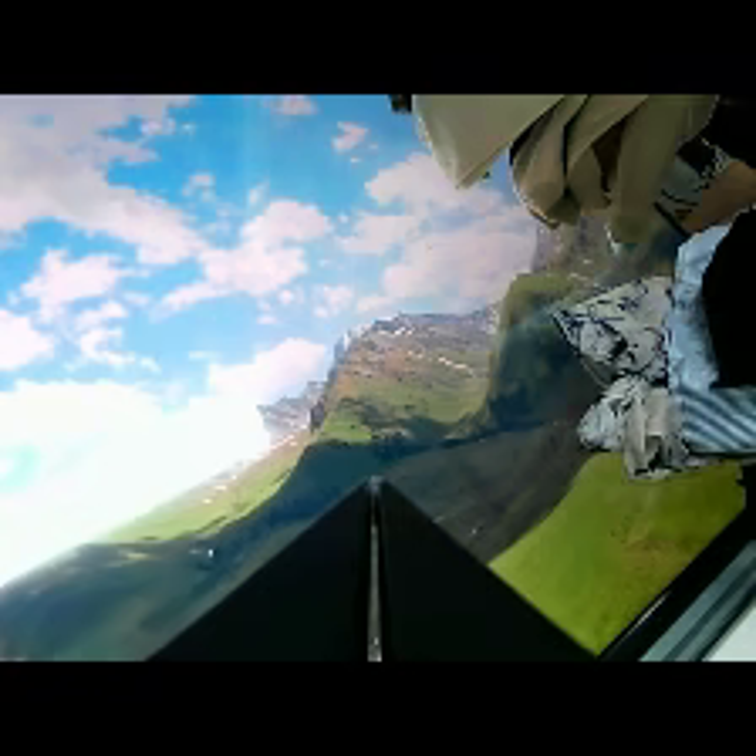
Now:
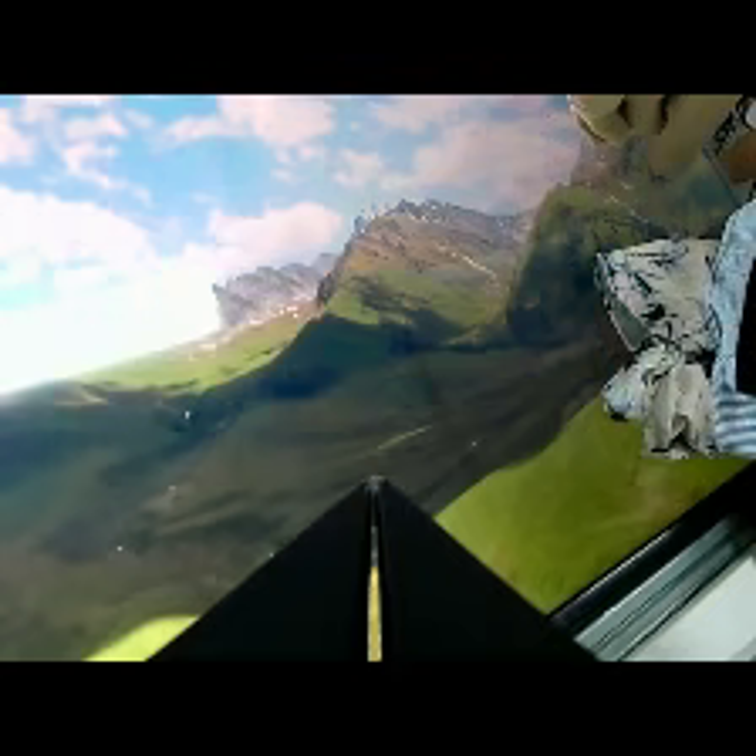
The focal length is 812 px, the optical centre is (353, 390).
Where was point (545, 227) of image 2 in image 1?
[513, 315]
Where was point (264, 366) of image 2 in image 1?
[271, 496]
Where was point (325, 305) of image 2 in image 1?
[318, 430]
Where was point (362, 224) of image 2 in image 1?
[341, 349]
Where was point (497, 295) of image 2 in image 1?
[477, 388]
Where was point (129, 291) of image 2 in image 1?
[146, 452]
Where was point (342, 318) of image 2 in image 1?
[336, 439]
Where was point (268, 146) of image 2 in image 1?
[249, 298]
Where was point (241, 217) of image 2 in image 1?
[234, 366]
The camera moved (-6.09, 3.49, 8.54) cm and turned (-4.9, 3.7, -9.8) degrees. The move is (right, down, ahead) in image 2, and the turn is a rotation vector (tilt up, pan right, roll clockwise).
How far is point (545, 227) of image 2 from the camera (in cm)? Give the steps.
In image 1: (513, 315)
Lens distortion: small
Corrected for the turn = (513, 315) rotated by (4.9, -3.7, 9.8) degrees = (477, 270)
Parallax in x = 477 − 545 = -68 px
Pixels from centre = 477 − 353 = 124 px
Depth = (focal length × move right − pixels from centre × move ahead) / parallax = (812 × (-6.09) − 124 × 8.54) / (-68) = (-4945.08 − 1058.96) / (-68) = -6004.04 / (-68) = 88.3 cm
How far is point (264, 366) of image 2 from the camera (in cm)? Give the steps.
In image 1: (271, 496)
Lens distortion: small
Corrected for the turn = (271, 496) rotated by (4.9, -3.7, 9.8) degrees = (208, 407)
Parallax in x = 208 − 264 = -56 px
Pixels from centre = 208 − 353 = -145 px
Depth = (focal length × move right − pixels from centre × move ahead) / parallax = (812 × (-6.09) − (-145) × 8.54) / (-56) = (-4945.08 − (-1238.3)) / (-56) = -3706.78 / (-56) = 66.2 cm
